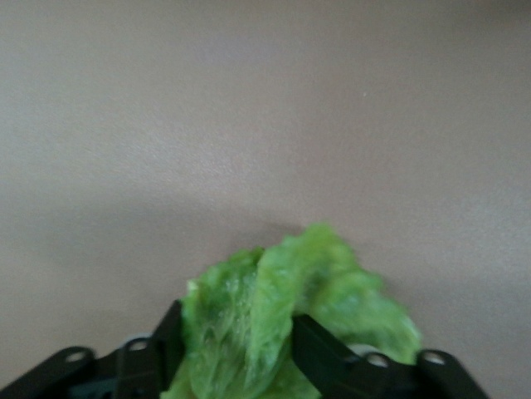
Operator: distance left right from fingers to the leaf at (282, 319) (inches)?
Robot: Right 0.6 inches
